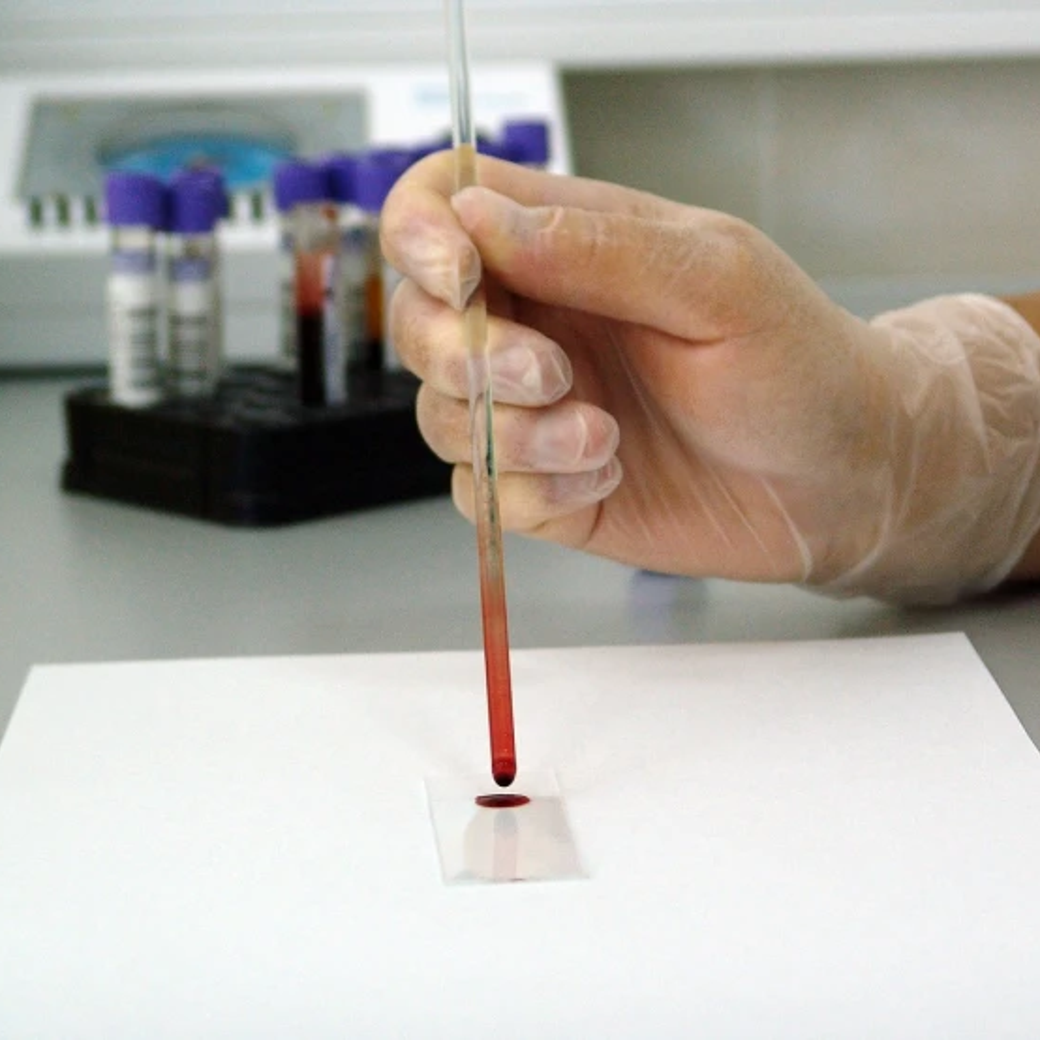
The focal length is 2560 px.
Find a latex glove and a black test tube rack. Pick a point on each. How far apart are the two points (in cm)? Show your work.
Latex glove: at (721, 397), depth: about 54.3 cm
Black test tube rack: at (254, 449), depth: about 64.8 cm
Offset across the image: about 11.3 cm
Depth offset = 64.8 - 54.3 = 10.5 cm
Total distance = sqrt(offset across the image^2 + depth offset^2) = sqrt(11.3^2 + 10.5^2) = 15.4 cm
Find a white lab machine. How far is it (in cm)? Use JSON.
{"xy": [134, 113], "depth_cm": 84.8}
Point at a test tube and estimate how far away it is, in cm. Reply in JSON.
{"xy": [312, 280], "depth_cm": 67.7}
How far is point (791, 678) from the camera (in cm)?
54.2
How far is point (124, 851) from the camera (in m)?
0.471
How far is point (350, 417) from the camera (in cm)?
66.2
